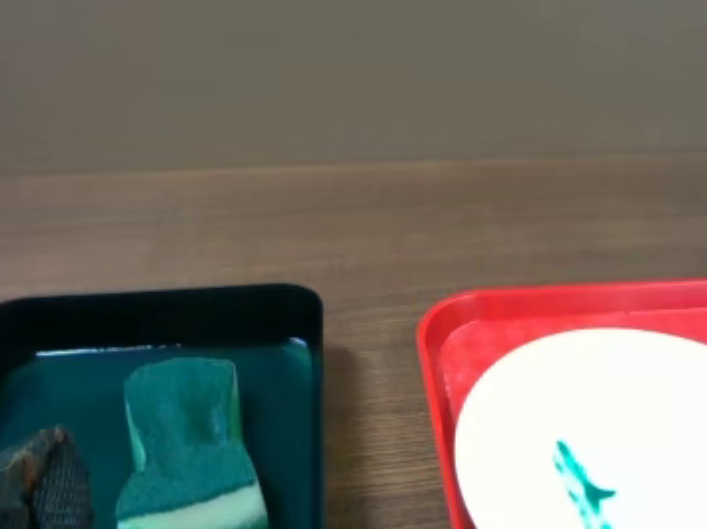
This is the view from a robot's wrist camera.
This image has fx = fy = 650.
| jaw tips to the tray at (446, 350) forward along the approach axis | 24 centimetres |
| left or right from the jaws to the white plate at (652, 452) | right |
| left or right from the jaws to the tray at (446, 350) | right |
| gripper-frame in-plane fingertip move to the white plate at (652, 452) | 11 centimetres right / 16 centimetres down |
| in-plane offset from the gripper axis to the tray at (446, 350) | 2 centimetres right / 16 centimetres down |
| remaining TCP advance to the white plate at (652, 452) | 16 centimetres |
